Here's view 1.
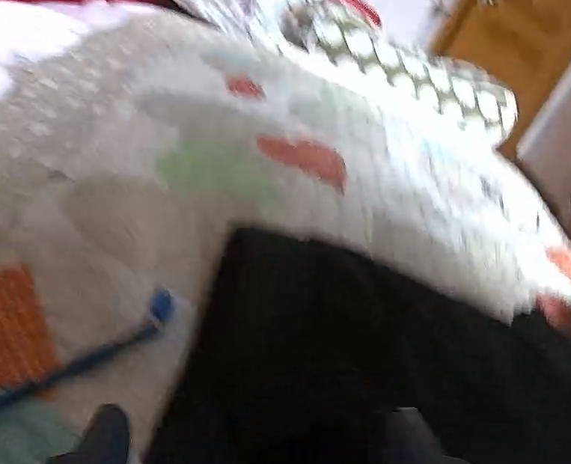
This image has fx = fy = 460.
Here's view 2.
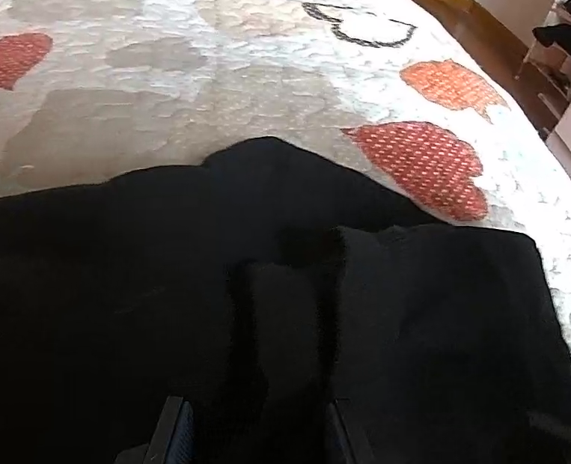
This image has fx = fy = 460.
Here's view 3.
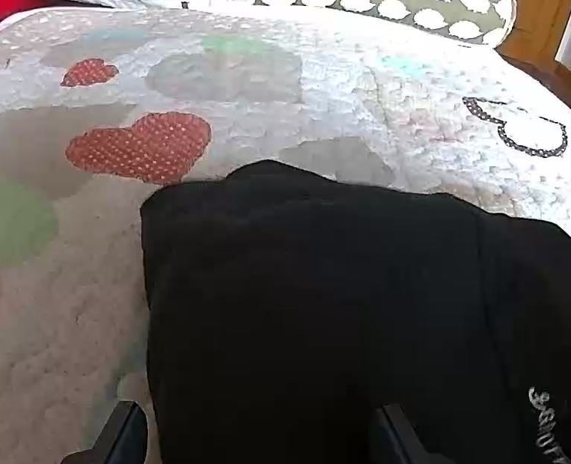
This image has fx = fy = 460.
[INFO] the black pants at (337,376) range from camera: 124 mm
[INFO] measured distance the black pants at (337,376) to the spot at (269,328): 25 mm
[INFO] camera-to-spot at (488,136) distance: 346 mm
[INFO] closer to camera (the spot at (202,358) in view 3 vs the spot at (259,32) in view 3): the spot at (202,358) in view 3
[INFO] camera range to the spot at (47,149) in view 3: 267 mm
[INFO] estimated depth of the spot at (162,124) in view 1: 378 mm
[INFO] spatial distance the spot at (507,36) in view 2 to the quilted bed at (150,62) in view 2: 2781 mm
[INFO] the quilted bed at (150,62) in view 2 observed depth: 292 mm
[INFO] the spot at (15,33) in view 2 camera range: 301 mm
